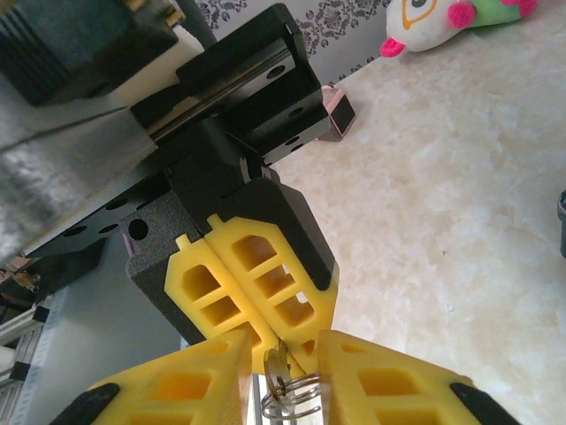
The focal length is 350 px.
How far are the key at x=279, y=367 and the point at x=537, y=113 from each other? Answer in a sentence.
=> That's roughly 41.3 centimeters.
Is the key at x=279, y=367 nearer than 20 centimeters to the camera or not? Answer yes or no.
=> Yes
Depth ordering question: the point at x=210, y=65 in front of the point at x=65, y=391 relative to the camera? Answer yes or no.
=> Yes
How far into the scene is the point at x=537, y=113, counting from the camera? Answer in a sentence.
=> Its depth is about 37.2 centimeters.
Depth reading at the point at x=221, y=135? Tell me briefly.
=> 9.6 centimeters, roughly.
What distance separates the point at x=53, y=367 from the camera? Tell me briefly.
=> 60.0 centimeters or so.
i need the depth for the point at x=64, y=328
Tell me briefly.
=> 65.4 centimeters from the camera.
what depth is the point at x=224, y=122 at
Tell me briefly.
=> 10.3 centimeters.
